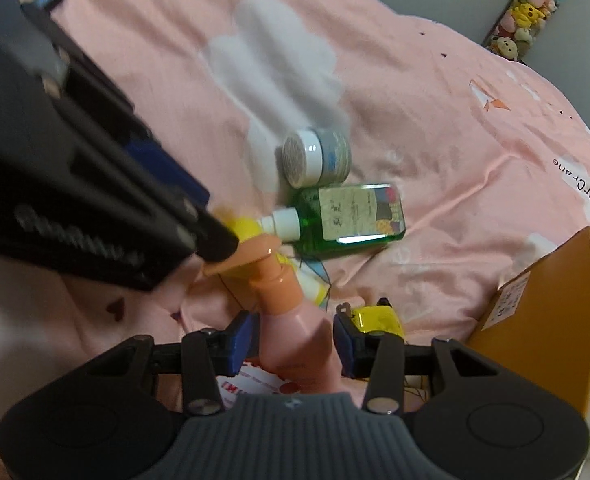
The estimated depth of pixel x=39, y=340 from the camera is 84 mm.
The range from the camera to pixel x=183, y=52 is 149 mm.
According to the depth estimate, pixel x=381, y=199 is 217 mm from the camera.
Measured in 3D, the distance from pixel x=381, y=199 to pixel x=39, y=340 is 222 mm.
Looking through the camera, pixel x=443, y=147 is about 245 mm away.
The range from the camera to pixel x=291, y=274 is 139 mm.
